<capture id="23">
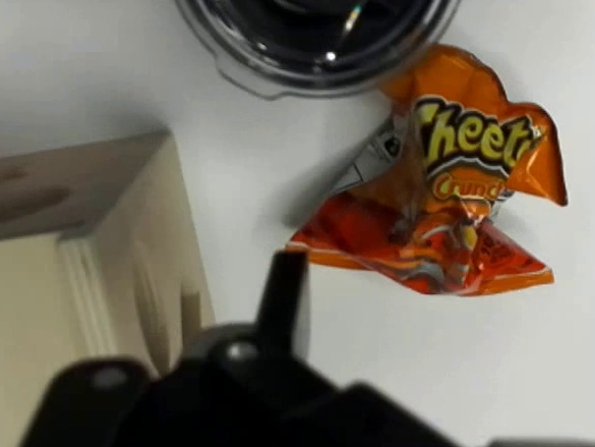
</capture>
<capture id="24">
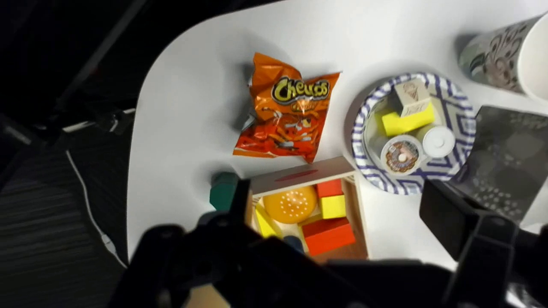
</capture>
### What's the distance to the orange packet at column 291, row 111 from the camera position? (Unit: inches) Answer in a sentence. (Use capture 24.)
From where the picture was taken, the orange packet at column 291, row 111 is about 14.1 inches away.

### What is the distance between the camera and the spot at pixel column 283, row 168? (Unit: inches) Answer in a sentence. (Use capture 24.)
The distance between the lens and the spot at pixel column 283, row 168 is 16.5 inches.

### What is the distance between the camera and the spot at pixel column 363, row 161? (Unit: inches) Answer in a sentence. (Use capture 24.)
The range from the camera to the spot at pixel column 363, row 161 is 15.6 inches.

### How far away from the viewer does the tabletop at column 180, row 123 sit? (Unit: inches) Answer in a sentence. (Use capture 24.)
The tabletop at column 180, row 123 is at a depth of 15.4 inches.

